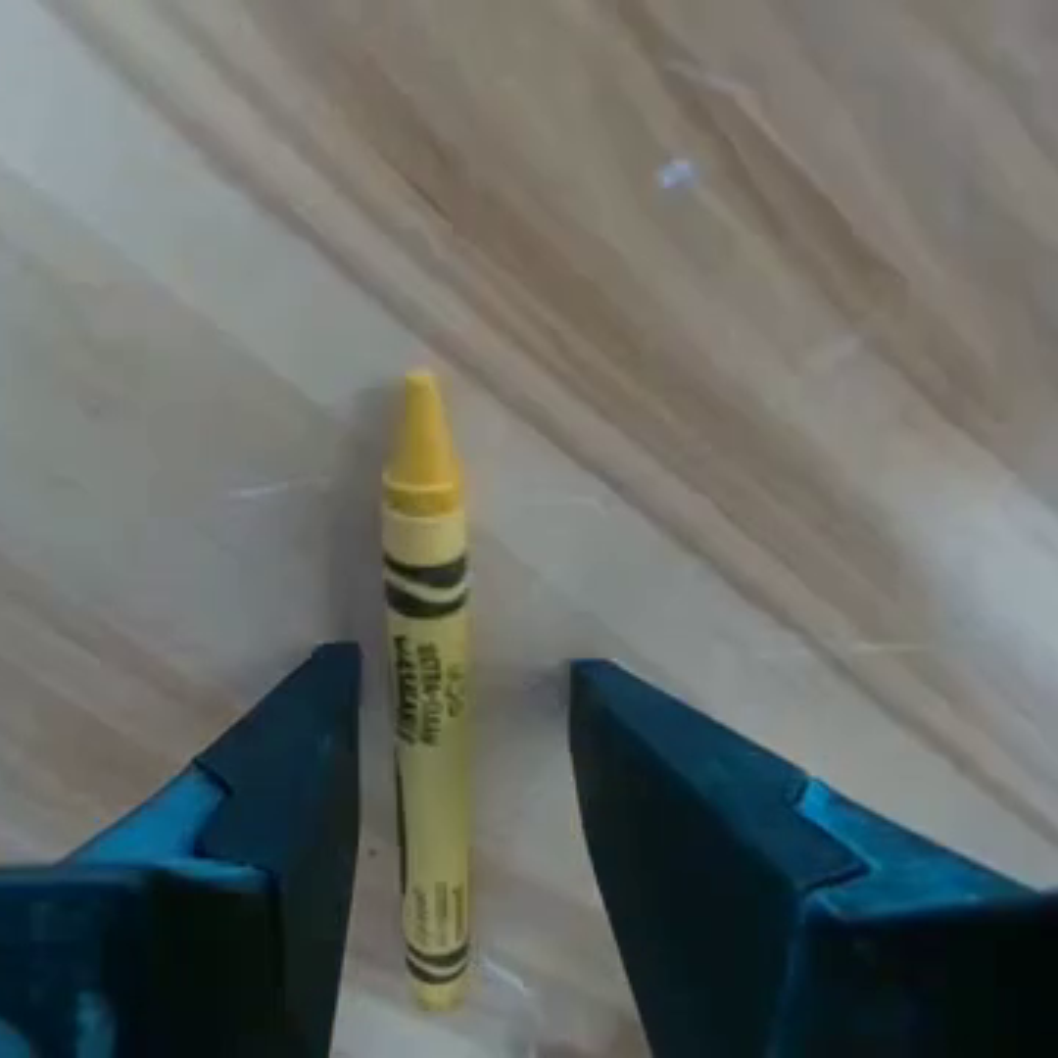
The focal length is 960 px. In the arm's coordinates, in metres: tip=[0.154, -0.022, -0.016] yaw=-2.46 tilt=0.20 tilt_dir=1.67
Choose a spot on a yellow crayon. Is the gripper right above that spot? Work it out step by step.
Yellow crayon: at (427, 692)
Where the gripper would land: (494, 692)
Offset right in the picture ≈ -0.007 m
Offset up in the picture ≈ 0.004 m
Picture right, in the arm's axes = (cos(yaw), sin(yaw)) = (cos(-2.46), sin(-2.46)) = (-0.777, -0.630)
Picture up, in the arm's axes = (-sin(yaw), cos(yaw)) = (0.630, -0.777)
Move = offset right × picture right + offset up × picture up = -0.007 × (-0.777, -0.630) + 0.004 × (0.630, -0.777) = (0.008, 0.001) m
Goal = tip + move = (0.154, -0.022) + (0.008, 0.001) = (0.162, -0.021) m
Distance to move = √(0.008² + 0.001²) = 0.008 m
Lined up (within 0.02 m)? 0.008 < 0.02, so yes
